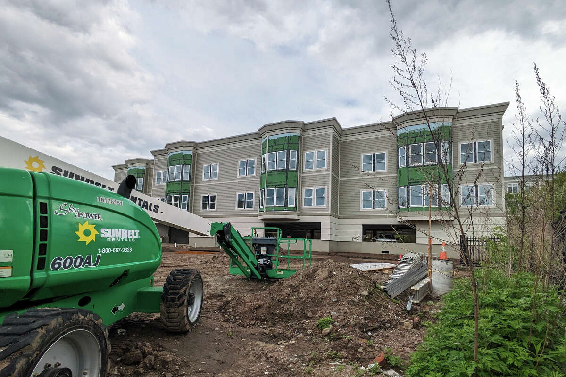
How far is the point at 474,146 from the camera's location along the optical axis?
82.0 feet

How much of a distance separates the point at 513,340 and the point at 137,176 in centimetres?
4378

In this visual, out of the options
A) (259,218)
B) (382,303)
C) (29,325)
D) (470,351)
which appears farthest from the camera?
(259,218)

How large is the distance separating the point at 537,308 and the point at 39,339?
5.13 metres

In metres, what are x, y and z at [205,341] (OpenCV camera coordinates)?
(-1.29, 2.57, 5.75)

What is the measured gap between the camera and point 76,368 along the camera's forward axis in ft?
10.3

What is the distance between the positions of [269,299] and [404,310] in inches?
131

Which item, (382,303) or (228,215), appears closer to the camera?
(382,303)

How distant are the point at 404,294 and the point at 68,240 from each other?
8903 mm

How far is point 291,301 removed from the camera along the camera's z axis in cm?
809

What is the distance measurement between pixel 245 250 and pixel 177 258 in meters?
12.2

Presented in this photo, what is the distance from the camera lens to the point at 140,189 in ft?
139

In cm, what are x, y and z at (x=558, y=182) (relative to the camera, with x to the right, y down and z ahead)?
(619, -14, 771)

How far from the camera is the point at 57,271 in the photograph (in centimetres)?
331

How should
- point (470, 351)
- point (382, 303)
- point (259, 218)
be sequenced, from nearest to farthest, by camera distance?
1. point (470, 351)
2. point (382, 303)
3. point (259, 218)

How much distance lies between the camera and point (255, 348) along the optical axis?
564cm

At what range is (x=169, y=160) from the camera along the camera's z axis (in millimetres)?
36969

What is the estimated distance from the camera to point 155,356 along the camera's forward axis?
4.64 m

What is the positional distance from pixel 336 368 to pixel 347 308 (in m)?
2.49

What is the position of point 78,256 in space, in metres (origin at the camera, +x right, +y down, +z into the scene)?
(-2.13, 0.71, 3.56)

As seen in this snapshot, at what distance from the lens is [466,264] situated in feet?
17.5

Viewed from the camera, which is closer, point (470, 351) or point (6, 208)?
point (6, 208)

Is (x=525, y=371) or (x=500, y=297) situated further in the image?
(x=500, y=297)
